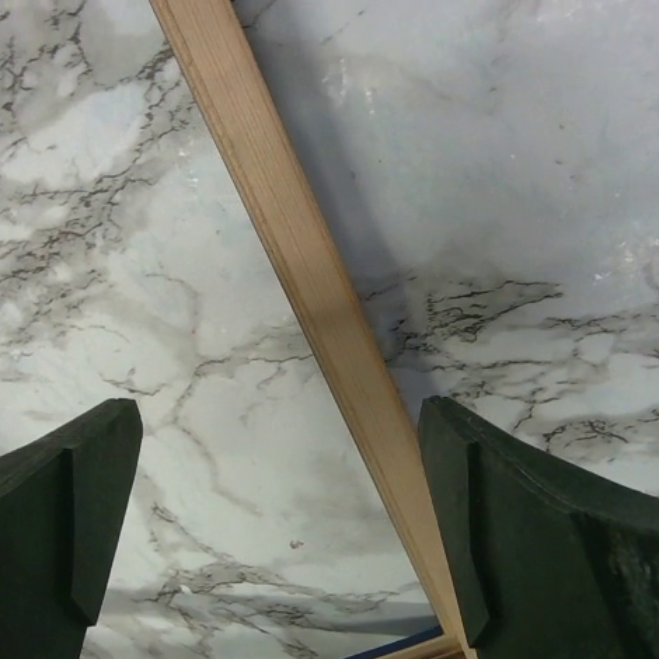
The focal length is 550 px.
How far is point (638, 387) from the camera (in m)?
0.164
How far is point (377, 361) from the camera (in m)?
0.173
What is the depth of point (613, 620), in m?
0.060
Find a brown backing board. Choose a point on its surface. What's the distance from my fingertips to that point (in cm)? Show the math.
Where the fingertips would meet: at (278, 412), depth ≈ 14.9 cm
Brown backing board: at (202, 28), depth ≈ 15.0 cm
Forward = object depth - fingertip depth = 15.0 - 14.9 = 0.1 cm
Right of the fingertips ≈ -2.1 cm
Down from the fingertips ≈ -10.5 cm
Straight-line distance = sqrt(forward^2 + right^2 + down^2) = sqrt(0.1^2 + (-2.1)^2 + (-10.5)^2) = 10.7 cm
